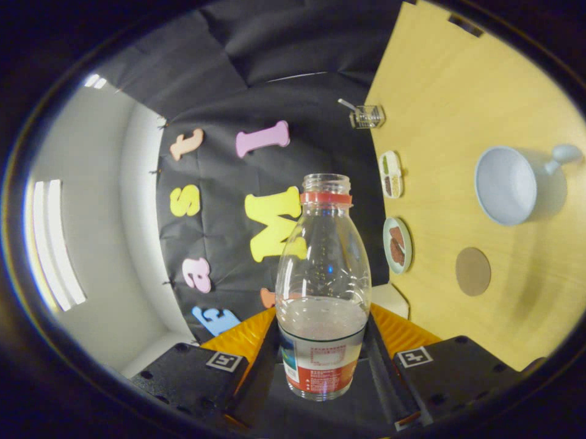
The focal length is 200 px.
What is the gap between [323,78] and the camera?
0.79 meters

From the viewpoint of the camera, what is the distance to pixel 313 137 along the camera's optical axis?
0.83 m

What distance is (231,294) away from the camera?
99.1 cm

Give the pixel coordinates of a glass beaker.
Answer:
(367, 116)

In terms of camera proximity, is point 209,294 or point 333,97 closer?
point 333,97

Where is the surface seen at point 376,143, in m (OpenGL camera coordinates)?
(0.334, 0.365, -0.717)

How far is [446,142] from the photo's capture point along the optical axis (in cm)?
27.6

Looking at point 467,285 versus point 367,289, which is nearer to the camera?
point 367,289

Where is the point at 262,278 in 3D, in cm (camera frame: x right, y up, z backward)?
(-15.6, -32.5, -92.8)

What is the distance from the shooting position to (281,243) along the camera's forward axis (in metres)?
0.89

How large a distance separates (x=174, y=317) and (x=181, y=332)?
0.18 meters

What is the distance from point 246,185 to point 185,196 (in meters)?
0.43

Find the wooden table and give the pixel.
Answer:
[472,110]

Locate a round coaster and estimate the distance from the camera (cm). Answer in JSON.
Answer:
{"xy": [472, 271], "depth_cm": 22.7}

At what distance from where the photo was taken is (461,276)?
10.38 inches

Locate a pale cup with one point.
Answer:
(507, 184)

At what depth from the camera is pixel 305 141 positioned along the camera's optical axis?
83.8cm

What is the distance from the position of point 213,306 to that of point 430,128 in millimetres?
1353

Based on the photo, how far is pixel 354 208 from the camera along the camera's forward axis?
2.572ft

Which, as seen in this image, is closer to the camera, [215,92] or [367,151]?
[367,151]

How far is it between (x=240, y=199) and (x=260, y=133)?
1.266 feet
